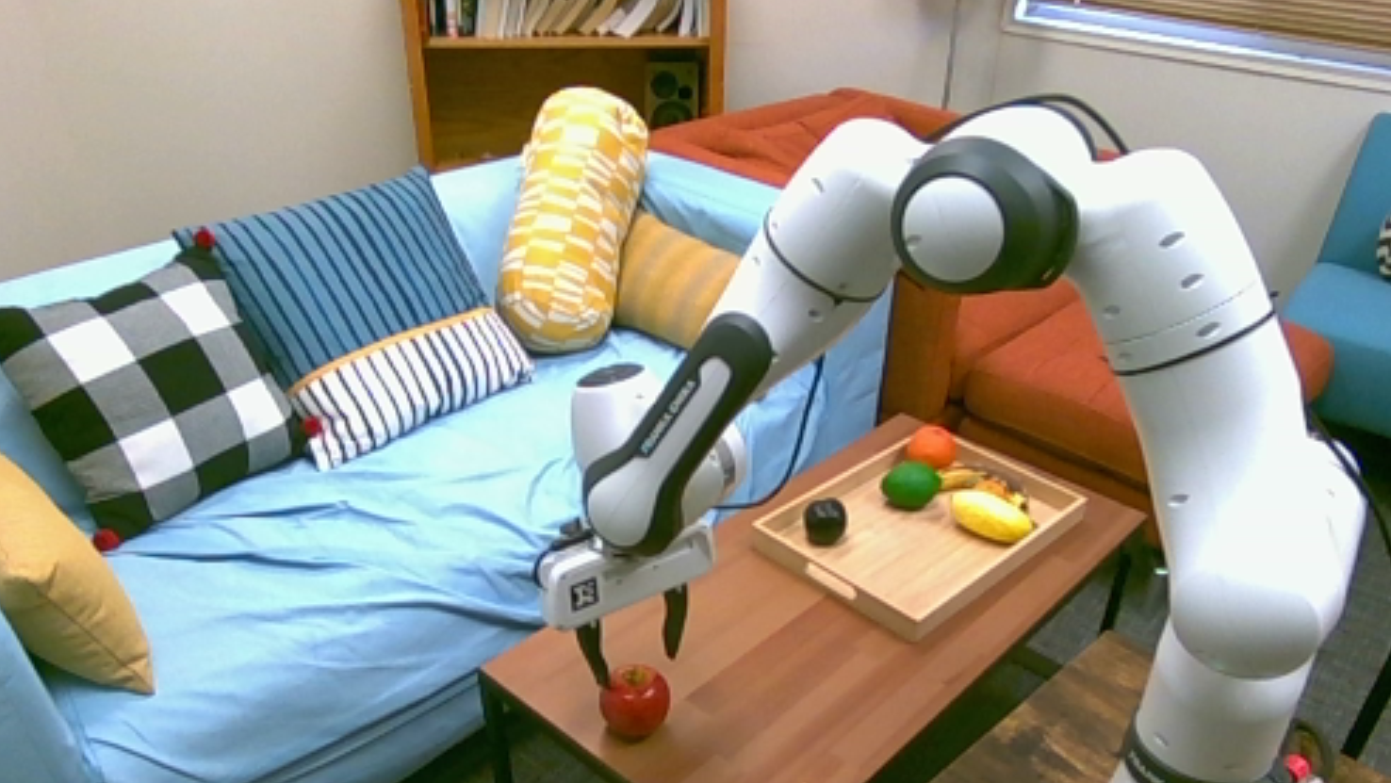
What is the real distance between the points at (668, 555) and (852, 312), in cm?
38.6
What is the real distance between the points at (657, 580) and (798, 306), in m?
0.402
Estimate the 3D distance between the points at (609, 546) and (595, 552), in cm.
1.8
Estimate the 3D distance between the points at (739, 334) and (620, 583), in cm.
36.5
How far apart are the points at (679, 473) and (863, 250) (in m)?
0.239
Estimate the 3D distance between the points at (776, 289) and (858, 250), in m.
0.073
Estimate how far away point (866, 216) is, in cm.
84.0
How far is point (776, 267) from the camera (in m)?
0.888
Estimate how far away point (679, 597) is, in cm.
123.5
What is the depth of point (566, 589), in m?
1.133
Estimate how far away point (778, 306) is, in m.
0.893
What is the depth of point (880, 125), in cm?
84.4
